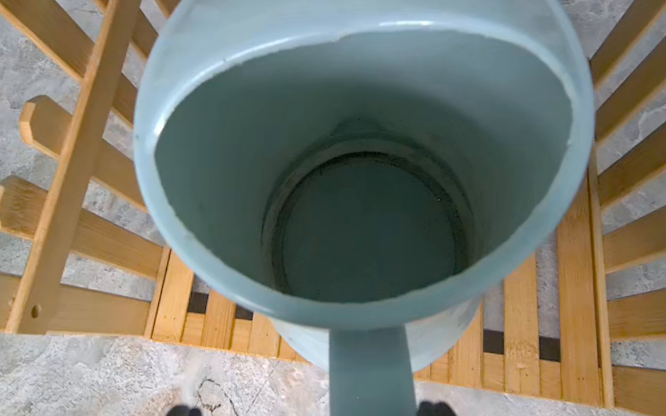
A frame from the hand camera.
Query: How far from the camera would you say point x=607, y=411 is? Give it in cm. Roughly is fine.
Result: 31 cm
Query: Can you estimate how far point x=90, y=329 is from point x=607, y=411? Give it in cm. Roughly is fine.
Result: 30 cm
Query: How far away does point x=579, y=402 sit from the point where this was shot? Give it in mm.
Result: 294 mm
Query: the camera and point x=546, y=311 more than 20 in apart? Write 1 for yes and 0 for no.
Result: 0
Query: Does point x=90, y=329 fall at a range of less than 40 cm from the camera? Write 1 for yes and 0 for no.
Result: 1
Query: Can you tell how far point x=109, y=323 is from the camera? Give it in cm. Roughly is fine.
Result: 27 cm
